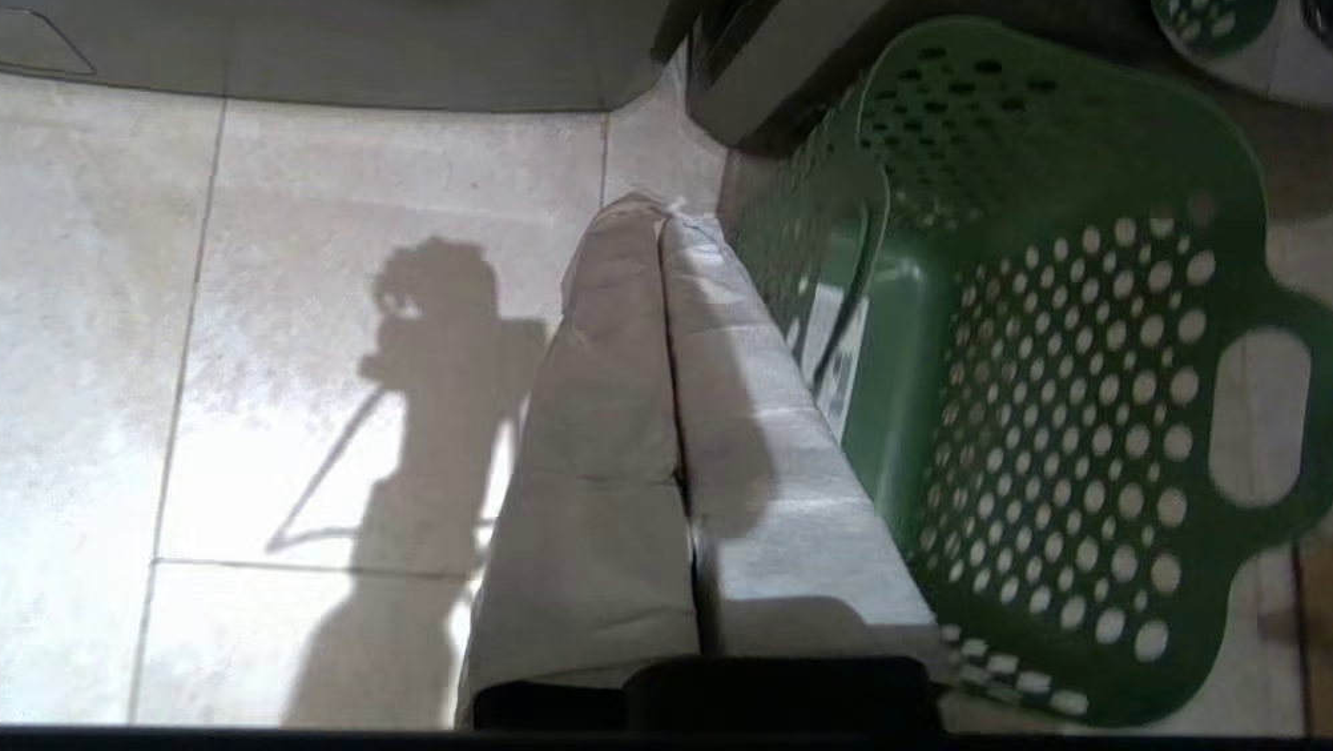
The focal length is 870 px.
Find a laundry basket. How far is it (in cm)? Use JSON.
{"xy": [1070, 282], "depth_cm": 64.4}
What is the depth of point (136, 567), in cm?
67.4
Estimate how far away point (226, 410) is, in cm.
70.3
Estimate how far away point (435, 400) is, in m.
0.726
